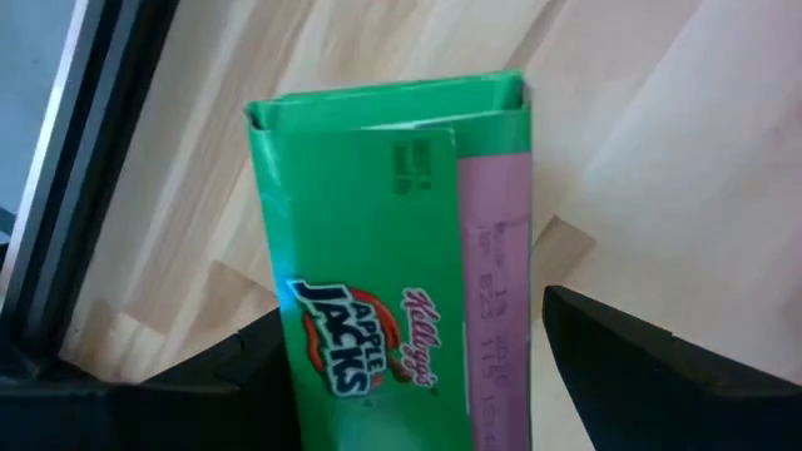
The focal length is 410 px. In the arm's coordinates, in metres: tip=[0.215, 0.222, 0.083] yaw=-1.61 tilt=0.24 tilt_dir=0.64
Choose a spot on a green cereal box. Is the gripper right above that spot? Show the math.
Green cereal box: at (389, 251)
Where the gripper would land: (441, 300)
Offset right in the image ~ -0.005 m
Offset up in the image ~ 0.024 m
Image right, in the arm's axes = (cos(yaw), sin(yaw)) = (cos(-1.61), sin(-1.61)) = (-0.039, -0.999)
Image up, in the arm's axes = (-sin(yaw), cos(yaw)) = (0.999, -0.039)
Move = offset right * image right + offset up * image up = -0.005 * (-0.039, -0.999) + 0.024 * (0.999, -0.039) = (0.024, 0.004) m
New position = tip + move = (0.215, 0.222) + (0.024, 0.004) = (0.239, 0.226) m
Length of the move = sqrt(0.024**2 + 0.004**2) = 0.024 m
Lined up (within 0.02 m)? 0.024 >= 0.02, so no
